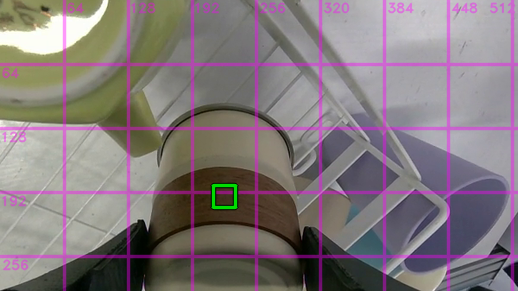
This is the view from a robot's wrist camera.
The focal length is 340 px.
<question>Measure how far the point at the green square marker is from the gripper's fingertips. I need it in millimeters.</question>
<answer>32</answer>
